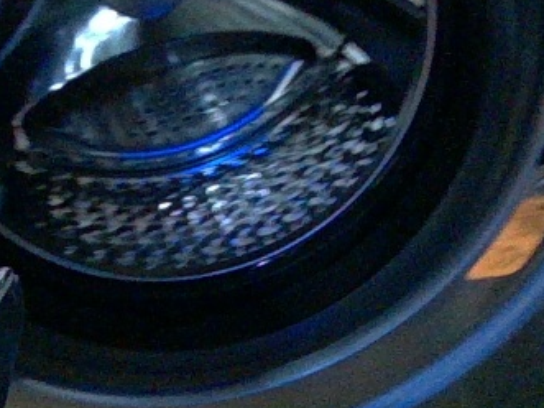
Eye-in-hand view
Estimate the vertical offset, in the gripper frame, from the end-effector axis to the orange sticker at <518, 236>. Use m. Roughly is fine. 0.15 m down
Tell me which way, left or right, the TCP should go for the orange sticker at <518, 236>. Right
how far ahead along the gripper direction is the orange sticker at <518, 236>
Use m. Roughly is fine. 0.23 m
